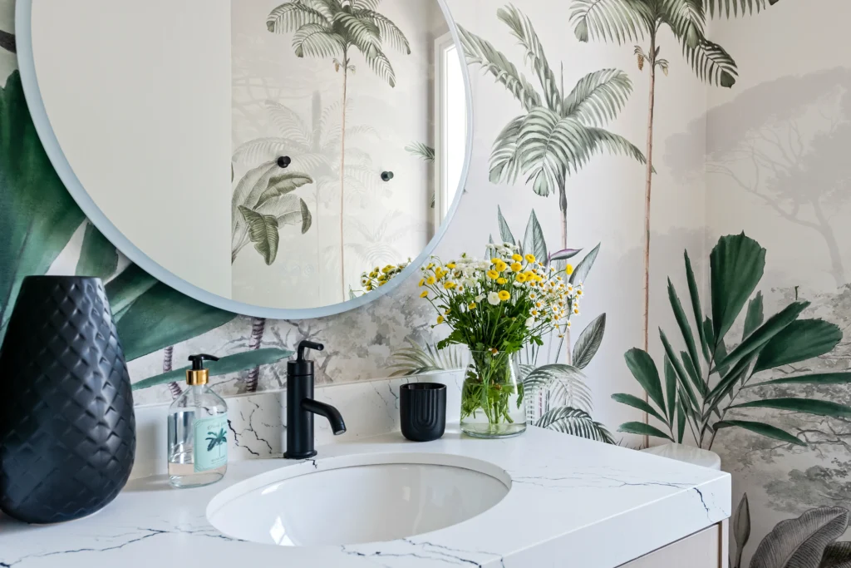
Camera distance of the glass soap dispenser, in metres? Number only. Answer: 1.26
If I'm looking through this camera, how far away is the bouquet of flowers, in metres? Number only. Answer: 1.52
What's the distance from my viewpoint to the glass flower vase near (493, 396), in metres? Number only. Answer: 1.53
